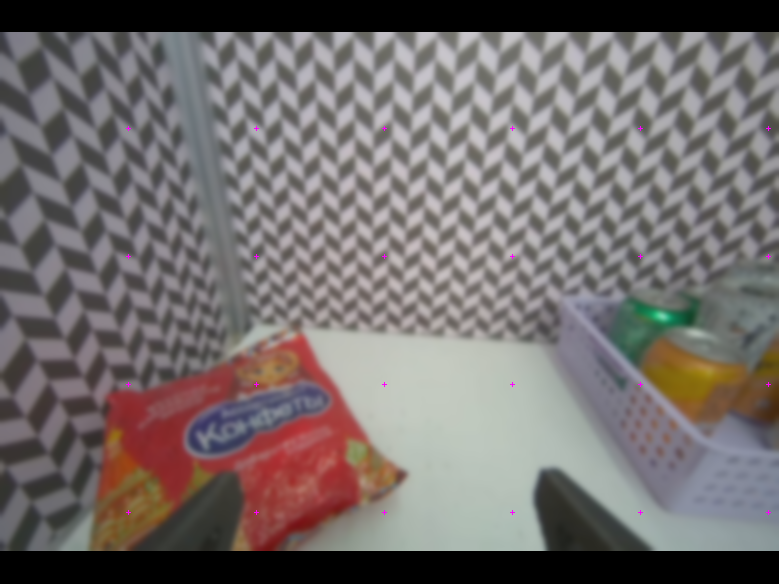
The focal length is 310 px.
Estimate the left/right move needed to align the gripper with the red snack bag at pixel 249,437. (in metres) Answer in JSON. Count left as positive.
{"left_m": 0.109}
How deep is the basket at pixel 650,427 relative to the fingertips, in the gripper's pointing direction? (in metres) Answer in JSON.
{"answer_m": 0.144}
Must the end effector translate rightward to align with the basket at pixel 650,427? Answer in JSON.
{"answer": true}
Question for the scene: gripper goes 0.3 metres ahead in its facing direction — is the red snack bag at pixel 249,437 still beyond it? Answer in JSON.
{"answer": false}
